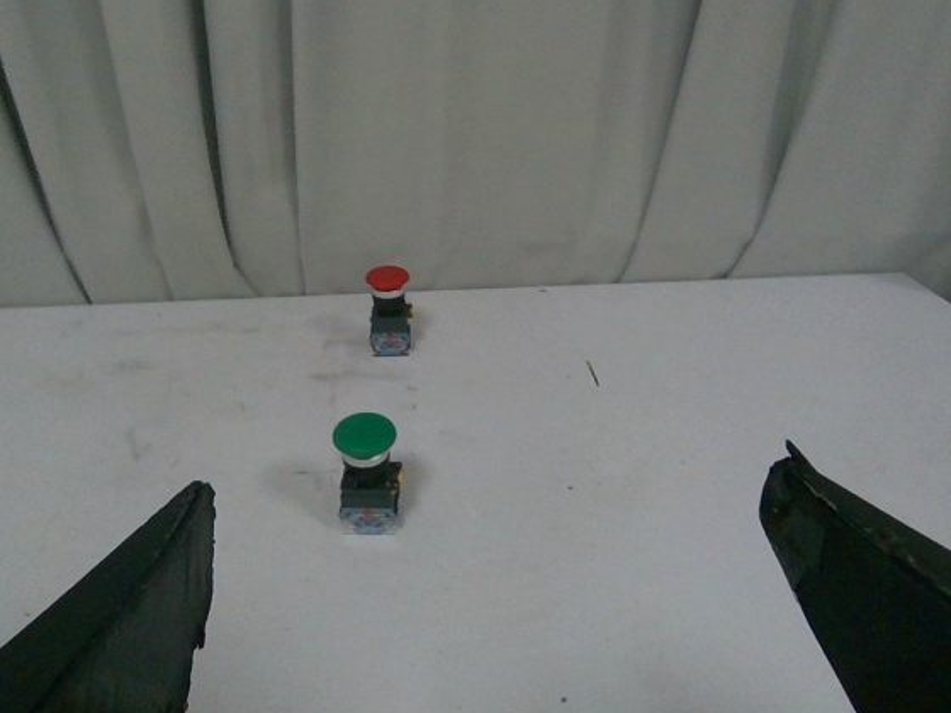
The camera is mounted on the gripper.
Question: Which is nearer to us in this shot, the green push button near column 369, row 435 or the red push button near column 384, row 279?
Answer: the green push button

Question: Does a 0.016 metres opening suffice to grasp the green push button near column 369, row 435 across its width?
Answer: nope

